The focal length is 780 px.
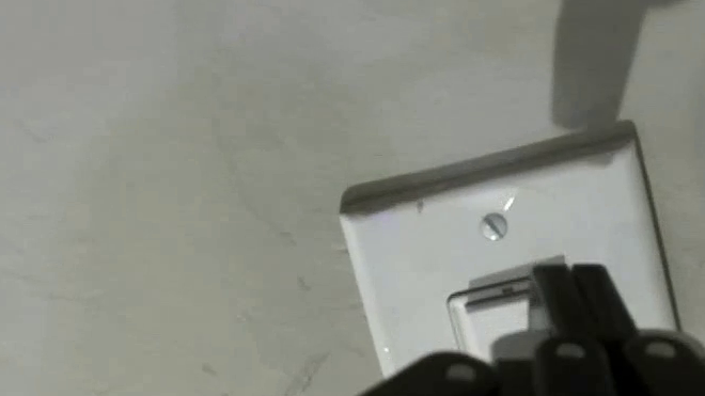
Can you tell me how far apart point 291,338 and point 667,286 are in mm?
104

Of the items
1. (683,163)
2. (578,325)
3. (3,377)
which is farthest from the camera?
(3,377)

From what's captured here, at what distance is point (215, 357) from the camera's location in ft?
0.75

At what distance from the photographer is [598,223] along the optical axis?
0.644ft

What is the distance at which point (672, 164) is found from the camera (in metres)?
0.20

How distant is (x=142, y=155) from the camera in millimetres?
228

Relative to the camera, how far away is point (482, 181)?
8.01 inches

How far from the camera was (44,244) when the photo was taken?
23.8cm

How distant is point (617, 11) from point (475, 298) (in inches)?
3.23

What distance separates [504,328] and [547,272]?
4.7 centimetres

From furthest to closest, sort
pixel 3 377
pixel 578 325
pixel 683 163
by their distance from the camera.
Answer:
pixel 3 377
pixel 683 163
pixel 578 325

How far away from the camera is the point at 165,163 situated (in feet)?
0.74

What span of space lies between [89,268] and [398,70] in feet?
0.35

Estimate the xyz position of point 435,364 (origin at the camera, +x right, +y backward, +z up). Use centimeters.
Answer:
(1.3, -11.9, -2.6)

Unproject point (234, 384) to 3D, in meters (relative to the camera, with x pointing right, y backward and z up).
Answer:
(-0.034, -0.230, -0.055)

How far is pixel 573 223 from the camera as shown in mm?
198

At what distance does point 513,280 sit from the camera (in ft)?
0.66

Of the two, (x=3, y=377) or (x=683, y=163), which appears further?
(x=3, y=377)

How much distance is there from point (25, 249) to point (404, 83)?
0.12 metres

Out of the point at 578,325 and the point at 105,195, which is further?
the point at 105,195

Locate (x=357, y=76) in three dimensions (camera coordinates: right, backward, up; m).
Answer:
(0.002, -0.212, 0.032)

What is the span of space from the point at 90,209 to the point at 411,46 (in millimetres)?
103

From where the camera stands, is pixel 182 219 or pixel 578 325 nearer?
pixel 578 325
